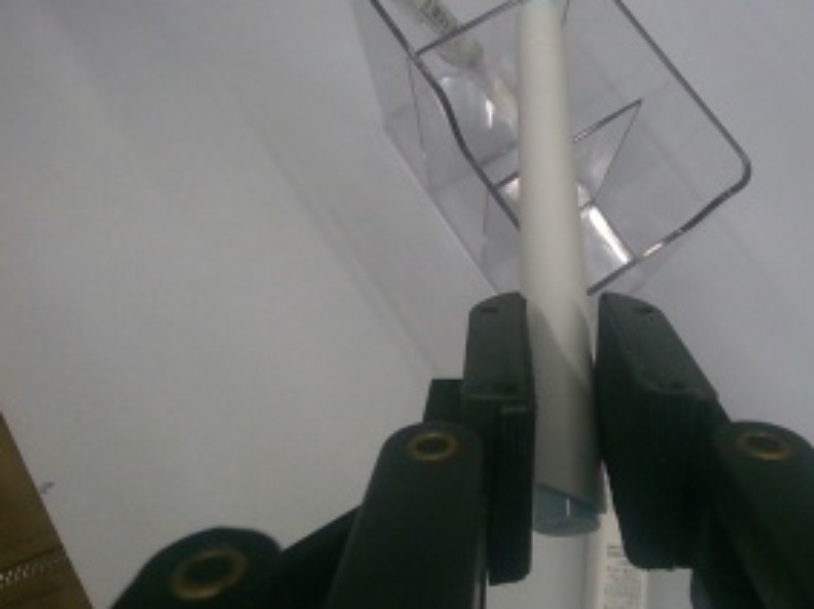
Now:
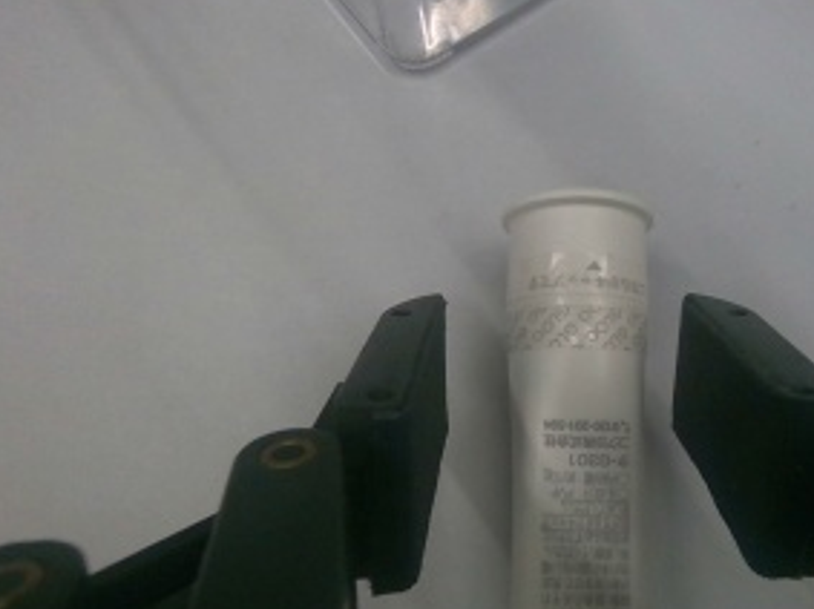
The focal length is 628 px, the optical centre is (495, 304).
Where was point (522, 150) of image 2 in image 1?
hidden
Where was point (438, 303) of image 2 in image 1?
on the gripper
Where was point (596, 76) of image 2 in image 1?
hidden
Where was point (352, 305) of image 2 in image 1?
hidden
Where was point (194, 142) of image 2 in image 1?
[431, 378]
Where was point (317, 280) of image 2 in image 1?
hidden
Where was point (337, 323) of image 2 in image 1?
hidden
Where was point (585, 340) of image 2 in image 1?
hidden
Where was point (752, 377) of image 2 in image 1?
on the gripper
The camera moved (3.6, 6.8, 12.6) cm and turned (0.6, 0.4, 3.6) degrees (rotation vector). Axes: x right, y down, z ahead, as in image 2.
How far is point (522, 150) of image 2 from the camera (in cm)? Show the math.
Same point in image 1: hidden, so can't triangulate
Depth ≈ 13.0 cm
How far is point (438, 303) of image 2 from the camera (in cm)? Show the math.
Same point in image 1: it moves with the camera, so can't triangulate
Depth ≈ 9.5 cm
